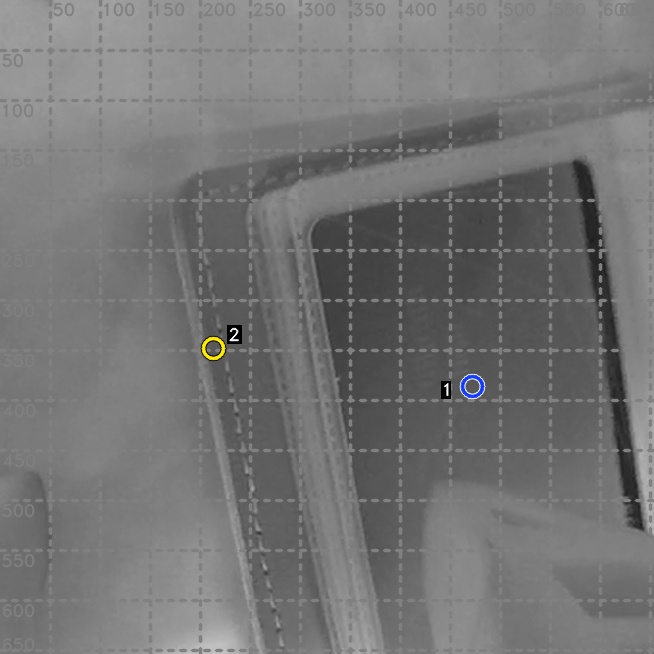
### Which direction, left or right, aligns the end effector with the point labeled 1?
right

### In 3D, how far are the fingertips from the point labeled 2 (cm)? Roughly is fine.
2

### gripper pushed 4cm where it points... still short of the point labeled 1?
no

